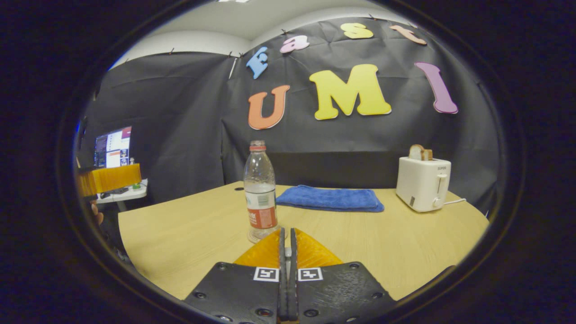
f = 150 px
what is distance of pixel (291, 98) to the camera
74 centimetres
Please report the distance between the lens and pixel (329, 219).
34 centimetres
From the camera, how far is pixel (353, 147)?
57 centimetres
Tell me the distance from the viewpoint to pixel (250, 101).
92 centimetres
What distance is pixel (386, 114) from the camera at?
47 centimetres
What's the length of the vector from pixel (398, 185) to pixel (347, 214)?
27 centimetres
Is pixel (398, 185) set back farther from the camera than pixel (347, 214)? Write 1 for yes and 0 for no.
1
